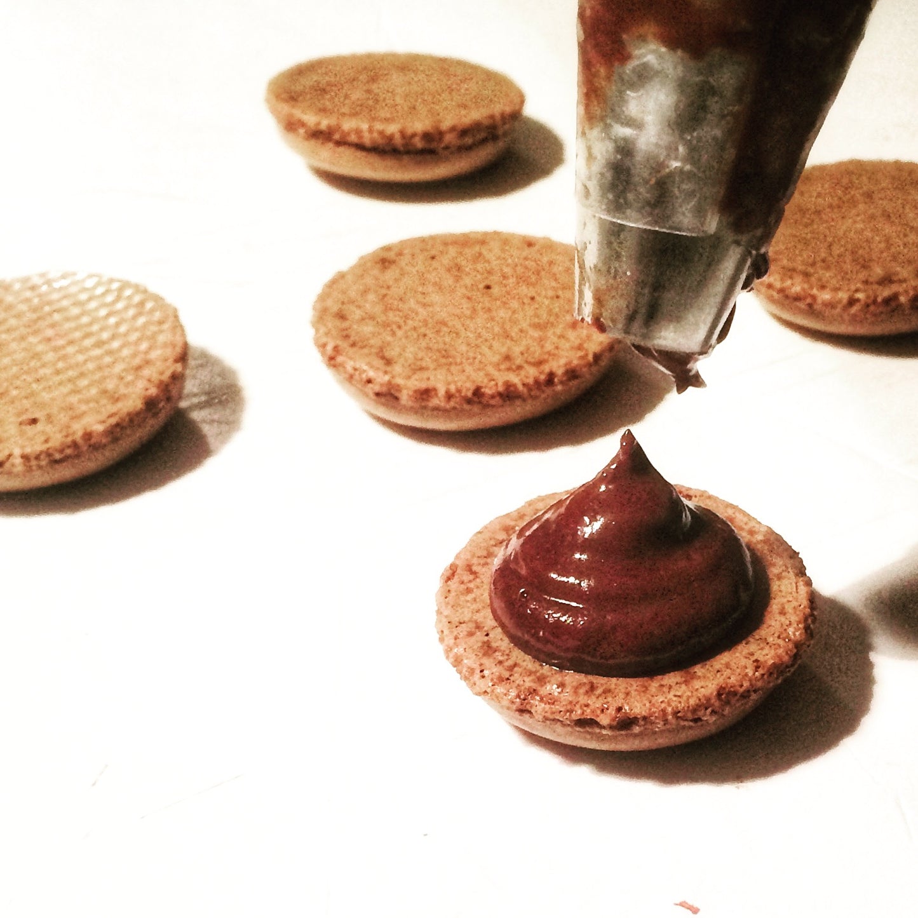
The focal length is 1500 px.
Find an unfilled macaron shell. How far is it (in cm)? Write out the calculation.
Location: (459, 331)
Opposite edges: (313, 326), (616, 342)
Span in pixels = sqrt((616 - 313)^2 + (342 - 326)^2) = 303 px
Real span: about 4.4 cm
Depth = focal length * real span / span in pixels = 1500 * 4.4 / 303 = 21.8 cm
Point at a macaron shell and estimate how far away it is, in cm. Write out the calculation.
Location: (626, 697)
Opposite edges: (447, 656), (810, 640)
Span in pixels = sqrt((810 - 447)^2 + (656 - 640)^2) = 363 px
Real span: about 3.9 cm
Depth = focal length * real span / span in pixels = 1500 * 3.9 / 363 = 16.1 cm
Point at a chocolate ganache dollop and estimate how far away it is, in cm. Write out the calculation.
Location: (621, 575)
Opposite edges: (492, 598), (747, 554)
Span in pixels = sqrt((747 - 492)^2 + (598 - 554)^2) = 259 px
Real span: about 2.8 cm
Depth = focal length * real span / span in pixels = 1500 * 2.8 / 259 = 16.2 cm
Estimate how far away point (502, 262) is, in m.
0.235
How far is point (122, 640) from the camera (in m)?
0.185
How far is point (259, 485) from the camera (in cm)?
21.0
